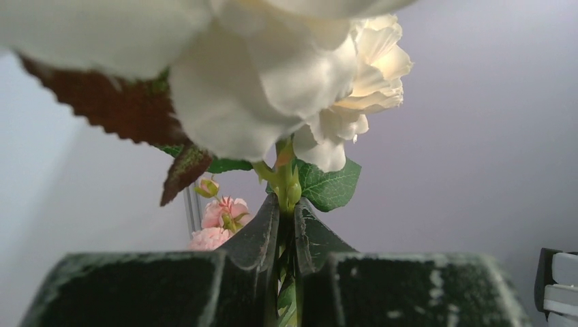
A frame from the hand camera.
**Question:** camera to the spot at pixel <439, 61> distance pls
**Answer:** 23.5 inches

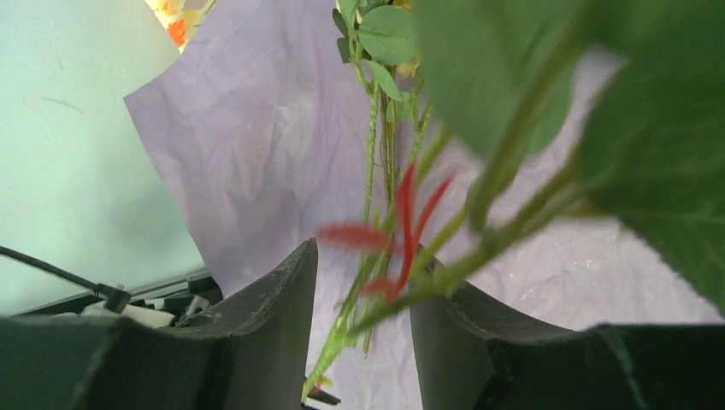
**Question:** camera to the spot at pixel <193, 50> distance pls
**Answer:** 17.3 inches

